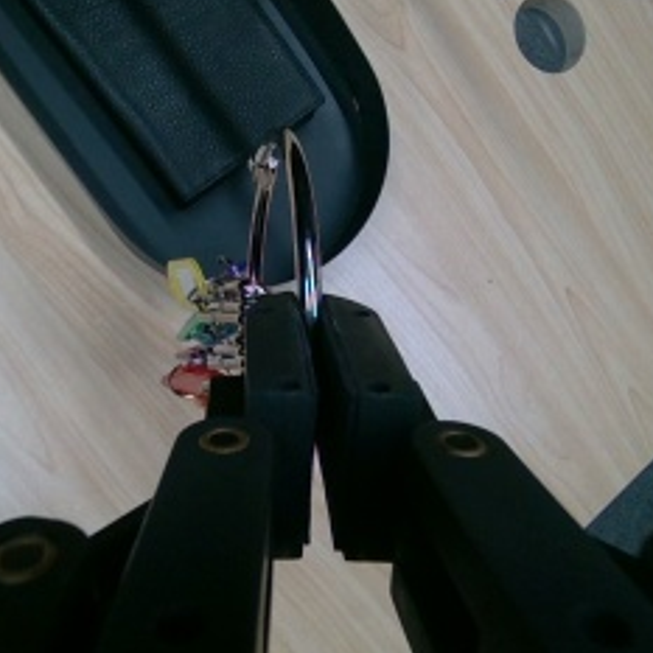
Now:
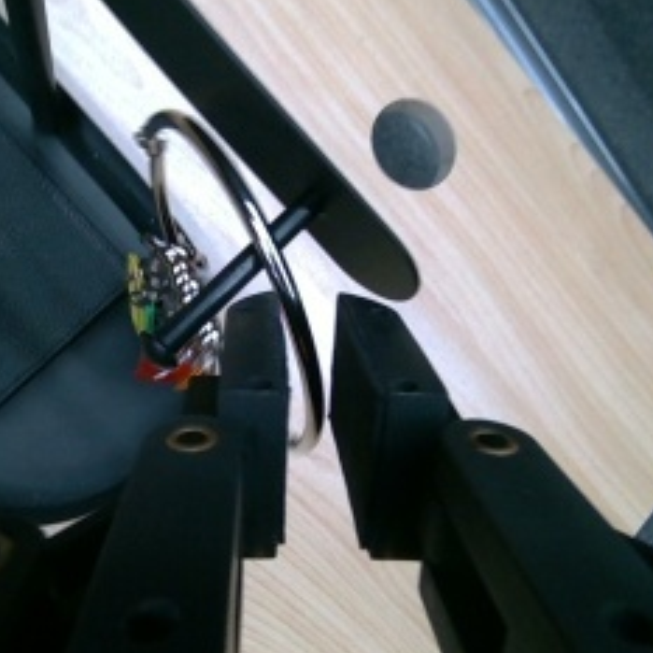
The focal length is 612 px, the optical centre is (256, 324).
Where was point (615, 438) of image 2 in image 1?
out of view
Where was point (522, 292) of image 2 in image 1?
[630, 176]
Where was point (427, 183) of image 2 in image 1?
[556, 68]
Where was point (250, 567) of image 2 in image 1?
hidden
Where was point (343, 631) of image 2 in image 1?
hidden
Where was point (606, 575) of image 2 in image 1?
on the gripper
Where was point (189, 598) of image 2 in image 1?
on the gripper
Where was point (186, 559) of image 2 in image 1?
on the gripper
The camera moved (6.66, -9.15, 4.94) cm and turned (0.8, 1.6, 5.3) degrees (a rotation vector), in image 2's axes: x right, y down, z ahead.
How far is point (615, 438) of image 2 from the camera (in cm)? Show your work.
Same point in image 1: out of view, so can't triangulate
Depth by eye ≈ 35.1 cm
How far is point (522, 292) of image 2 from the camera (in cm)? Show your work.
Same point in image 1: (630, 176)
Lens distortion: small
With the camera's turn undone = (630, 176) rotated by (-0.8, -1.6, -5.3) degrees = (591, 155)
Disparity in y = 155 - 292 = -137 px
Pixels from centre = 155 - 324 = -169 px
Depth = (focal length · move down - pixels from centre · move ahead) / disparity = (612 · (-9.15) - (-169) · 4.94) / (-137) = (-5599.8 - (-834.86)) / (-137) = -4764.94 / (-137) = 34.8 cm
